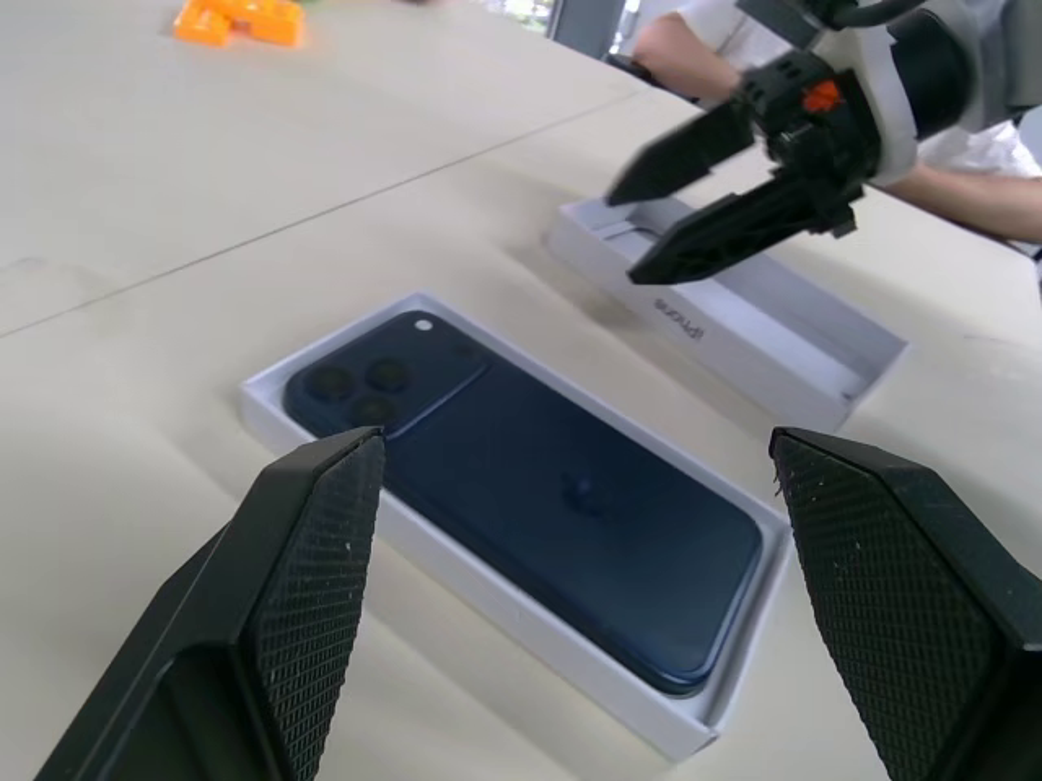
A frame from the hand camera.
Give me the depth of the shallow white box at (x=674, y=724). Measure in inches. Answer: 6 inches.
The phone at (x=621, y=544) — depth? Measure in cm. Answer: 20 centimeters.
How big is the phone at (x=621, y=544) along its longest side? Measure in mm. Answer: 154 millimeters.
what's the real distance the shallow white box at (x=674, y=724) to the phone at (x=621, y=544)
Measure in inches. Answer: 2 inches.
